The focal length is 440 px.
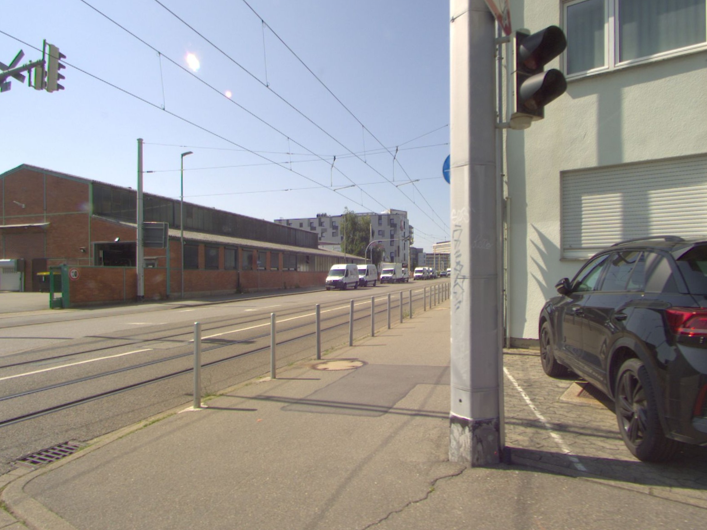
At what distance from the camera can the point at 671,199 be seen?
641 centimetres

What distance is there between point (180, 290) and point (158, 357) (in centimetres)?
2312

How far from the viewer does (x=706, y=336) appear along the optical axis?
257cm

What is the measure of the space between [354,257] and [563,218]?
61155mm

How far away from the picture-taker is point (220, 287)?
34.0m

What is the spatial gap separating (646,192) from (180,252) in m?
28.1

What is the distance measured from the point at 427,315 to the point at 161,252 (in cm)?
2035

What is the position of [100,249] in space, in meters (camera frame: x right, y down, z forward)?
(-17.46, -0.99, 30.92)

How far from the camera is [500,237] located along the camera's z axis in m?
3.05

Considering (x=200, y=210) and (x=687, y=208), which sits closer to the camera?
(x=687, y=208)

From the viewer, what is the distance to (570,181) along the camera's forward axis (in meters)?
7.19

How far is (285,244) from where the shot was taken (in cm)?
5257

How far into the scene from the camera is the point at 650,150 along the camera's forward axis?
6.49 m

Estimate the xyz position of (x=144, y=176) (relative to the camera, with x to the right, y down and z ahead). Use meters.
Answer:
(-12.20, -4.95, 26.23)

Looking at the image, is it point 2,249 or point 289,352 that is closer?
point 289,352

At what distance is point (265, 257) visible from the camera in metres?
40.5

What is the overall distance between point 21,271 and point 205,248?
43.5ft

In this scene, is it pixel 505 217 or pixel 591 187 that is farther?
pixel 591 187

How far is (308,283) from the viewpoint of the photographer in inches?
1953

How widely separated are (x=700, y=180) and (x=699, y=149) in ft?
1.37

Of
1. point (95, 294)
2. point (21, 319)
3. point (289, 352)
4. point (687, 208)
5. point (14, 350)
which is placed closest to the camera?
point (687, 208)

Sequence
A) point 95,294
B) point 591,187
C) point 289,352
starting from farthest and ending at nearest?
point 95,294
point 289,352
point 591,187

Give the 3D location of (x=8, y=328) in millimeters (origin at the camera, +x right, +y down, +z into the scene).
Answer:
(-11625, 2043, 15116)
